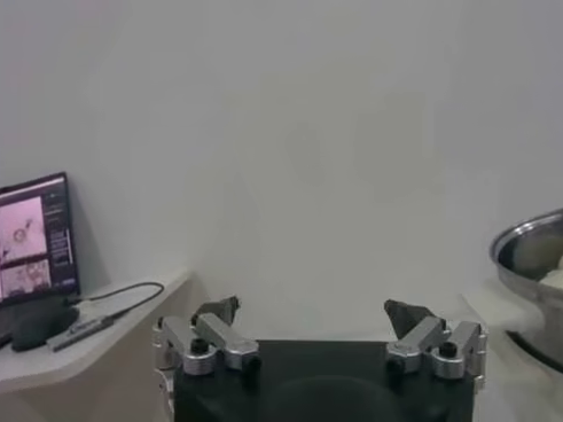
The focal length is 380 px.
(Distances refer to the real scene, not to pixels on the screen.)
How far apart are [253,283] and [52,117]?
537 millimetres

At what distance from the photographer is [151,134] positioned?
2.488 ft

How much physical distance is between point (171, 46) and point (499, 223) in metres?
0.69

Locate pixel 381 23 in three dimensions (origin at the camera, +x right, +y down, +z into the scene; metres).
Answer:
(0.176, -0.328, 0.652)

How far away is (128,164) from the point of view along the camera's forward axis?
30.51 inches

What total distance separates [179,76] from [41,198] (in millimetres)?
379

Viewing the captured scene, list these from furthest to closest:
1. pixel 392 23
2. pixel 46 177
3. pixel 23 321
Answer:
pixel 46 177, pixel 392 23, pixel 23 321

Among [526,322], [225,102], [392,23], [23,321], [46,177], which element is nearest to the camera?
[526,322]

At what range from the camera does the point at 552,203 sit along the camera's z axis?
0.63m

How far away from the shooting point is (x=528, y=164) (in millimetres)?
635

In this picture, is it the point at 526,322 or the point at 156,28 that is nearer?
the point at 526,322

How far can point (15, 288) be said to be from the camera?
2.535ft

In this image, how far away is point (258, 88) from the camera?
0.71m

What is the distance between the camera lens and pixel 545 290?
0.29 meters

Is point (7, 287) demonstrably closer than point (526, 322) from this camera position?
No

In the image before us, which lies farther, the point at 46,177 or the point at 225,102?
the point at 46,177

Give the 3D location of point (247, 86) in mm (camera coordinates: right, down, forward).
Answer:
(-63, -233, 712)

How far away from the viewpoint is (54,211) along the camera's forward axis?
780 millimetres

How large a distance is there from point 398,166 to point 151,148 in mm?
480

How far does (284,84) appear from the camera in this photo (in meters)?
0.70

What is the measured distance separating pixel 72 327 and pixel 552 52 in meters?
0.86

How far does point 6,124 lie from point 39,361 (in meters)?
0.57

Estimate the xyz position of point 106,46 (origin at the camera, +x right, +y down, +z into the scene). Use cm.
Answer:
(-34.3, -32.2, 75.2)
